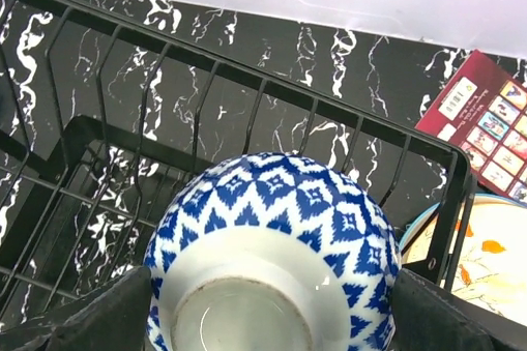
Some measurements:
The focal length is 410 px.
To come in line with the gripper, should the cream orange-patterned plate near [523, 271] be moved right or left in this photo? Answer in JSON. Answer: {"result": "left"}
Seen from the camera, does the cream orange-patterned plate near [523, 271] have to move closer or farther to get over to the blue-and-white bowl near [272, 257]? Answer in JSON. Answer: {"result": "closer"}
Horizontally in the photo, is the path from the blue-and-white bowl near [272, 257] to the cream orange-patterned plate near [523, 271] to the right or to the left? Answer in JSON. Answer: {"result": "right"}
